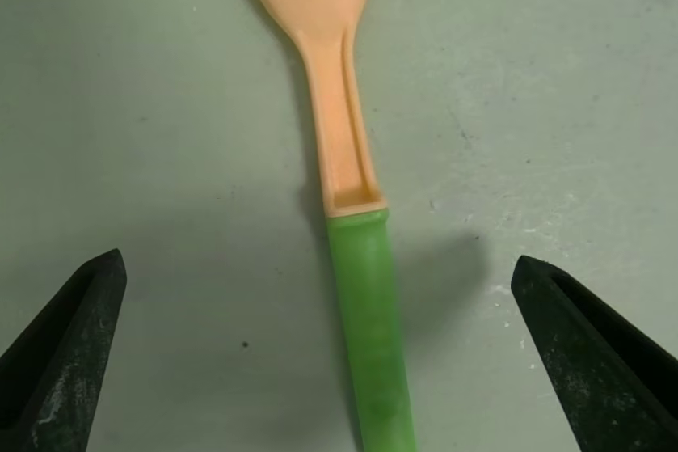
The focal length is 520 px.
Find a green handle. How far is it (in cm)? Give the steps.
Position in the image: (362, 257)
Edge pixels: (348, 349), (400, 343)
Apparent span = √((400 − 348)² + (349 − 343)²) = 52 px
Actual span ≈ 1.4 cm
Depth = focal length × actual span ÷ apparent span = 520 × 1.4 ÷ 52 = 14.0 cm
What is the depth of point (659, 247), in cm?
13.5
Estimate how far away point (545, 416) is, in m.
0.145
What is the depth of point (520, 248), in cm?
13.5
